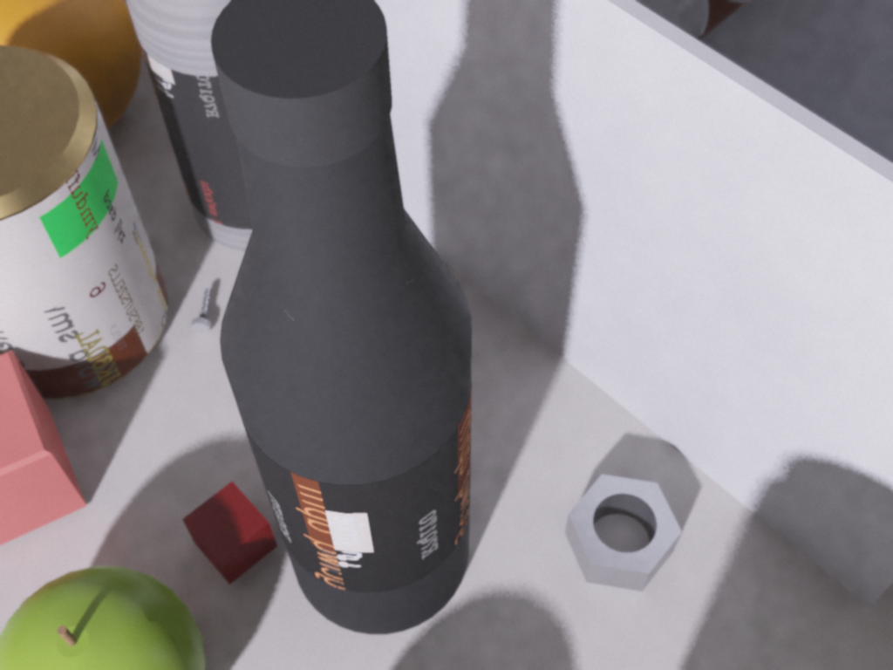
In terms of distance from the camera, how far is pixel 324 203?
8.32 inches

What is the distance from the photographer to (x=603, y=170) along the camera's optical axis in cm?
33.5

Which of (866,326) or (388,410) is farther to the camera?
(866,326)

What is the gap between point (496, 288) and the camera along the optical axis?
1.428 feet

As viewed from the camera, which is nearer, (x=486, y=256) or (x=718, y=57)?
(x=718, y=57)

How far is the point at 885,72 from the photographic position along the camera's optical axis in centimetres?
50.2

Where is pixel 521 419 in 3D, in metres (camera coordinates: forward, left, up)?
(0.417, -0.027, -0.030)

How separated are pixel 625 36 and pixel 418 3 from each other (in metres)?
0.086

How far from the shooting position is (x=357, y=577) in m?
0.330

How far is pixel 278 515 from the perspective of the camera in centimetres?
32.2

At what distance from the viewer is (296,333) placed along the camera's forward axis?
0.241 metres

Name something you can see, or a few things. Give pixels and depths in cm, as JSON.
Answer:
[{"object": "nut", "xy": [633, 505], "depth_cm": 38.8}, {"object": "bottle", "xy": [343, 320], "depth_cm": 23.8}]

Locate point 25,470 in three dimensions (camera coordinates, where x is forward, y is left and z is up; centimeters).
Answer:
(36.5, 13.3, -4.3)

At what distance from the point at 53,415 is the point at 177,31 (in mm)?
149

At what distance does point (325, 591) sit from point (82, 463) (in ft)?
0.375

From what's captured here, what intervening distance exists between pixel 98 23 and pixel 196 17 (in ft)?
0.337

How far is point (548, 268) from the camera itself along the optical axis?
1.297 ft

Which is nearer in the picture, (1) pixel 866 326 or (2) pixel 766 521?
(1) pixel 866 326
